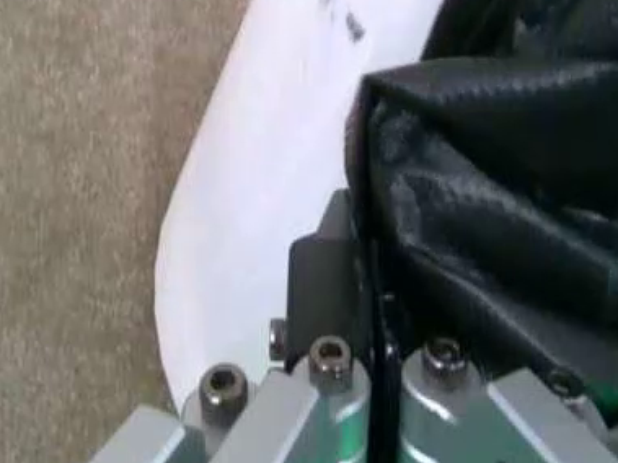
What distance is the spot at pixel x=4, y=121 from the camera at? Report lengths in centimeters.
Around 29.1 centimeters.
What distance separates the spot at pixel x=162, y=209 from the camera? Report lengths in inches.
Around 12.8 inches.
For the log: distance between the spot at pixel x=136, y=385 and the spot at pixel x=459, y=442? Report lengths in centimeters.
Around 23.7 centimeters.
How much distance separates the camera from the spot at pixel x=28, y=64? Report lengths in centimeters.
Around 30.7 centimeters.
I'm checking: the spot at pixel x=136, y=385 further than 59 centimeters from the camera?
No.
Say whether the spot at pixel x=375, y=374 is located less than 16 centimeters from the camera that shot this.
Yes.
